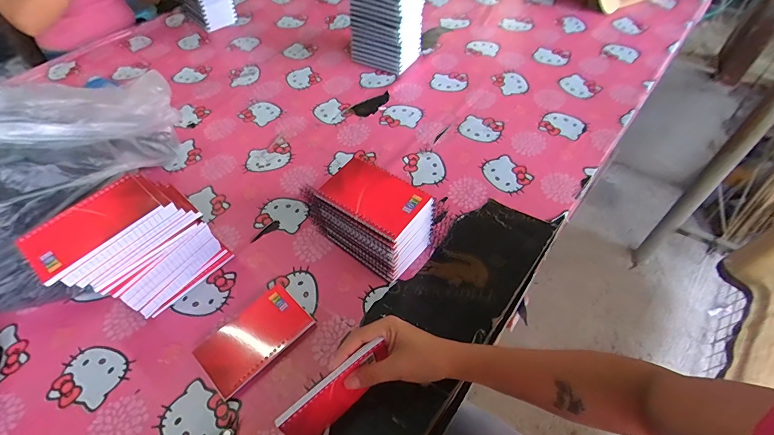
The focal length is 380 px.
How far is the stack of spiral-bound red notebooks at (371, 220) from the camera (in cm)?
53.6
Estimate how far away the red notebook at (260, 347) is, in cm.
49.2
